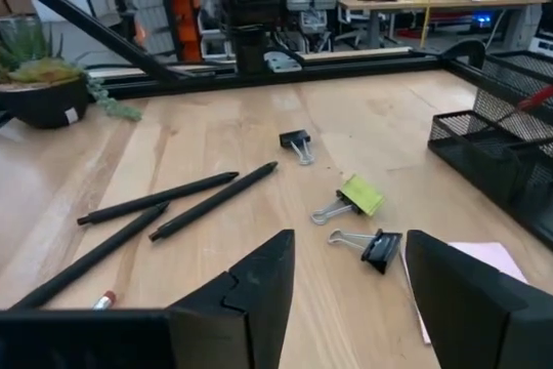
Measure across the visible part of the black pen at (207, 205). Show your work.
Real size ≈ 14.2 cm
Edge pixels: (151, 239), (277, 164)
Size in pixels = √((277 − 151)² + (239 − 164)²) = 147 px
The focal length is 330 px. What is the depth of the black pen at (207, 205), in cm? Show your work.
Distance from the camera = focal length × real size / size in pixels = 330 × 14.2 / 147 = 31.9 cm
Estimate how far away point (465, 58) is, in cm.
63.7
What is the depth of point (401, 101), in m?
0.506
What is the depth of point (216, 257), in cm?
25.4
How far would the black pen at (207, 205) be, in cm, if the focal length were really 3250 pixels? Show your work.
Distance from the camera = focal length × real size / size in pixels = 3250 × 14.2 / 147 = 313.9 cm
